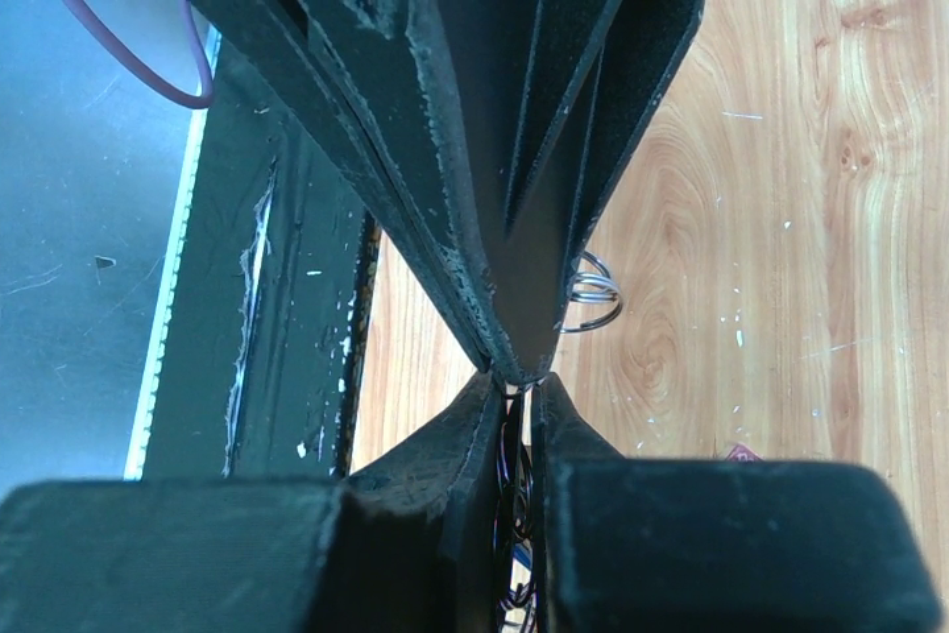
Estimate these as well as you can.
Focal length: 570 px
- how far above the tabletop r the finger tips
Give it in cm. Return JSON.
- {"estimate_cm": 16.6}
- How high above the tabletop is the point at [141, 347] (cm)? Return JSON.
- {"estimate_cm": 0.0}
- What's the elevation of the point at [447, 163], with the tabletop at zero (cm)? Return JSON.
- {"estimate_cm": 25.0}
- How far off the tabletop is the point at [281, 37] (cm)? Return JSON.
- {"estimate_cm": 25.7}
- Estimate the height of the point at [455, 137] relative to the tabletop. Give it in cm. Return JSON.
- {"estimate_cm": 25.3}
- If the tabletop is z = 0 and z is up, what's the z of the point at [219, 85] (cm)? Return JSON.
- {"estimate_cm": 0.0}
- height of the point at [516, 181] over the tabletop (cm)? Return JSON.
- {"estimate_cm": 23.5}
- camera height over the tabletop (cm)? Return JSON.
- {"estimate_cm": 31.5}
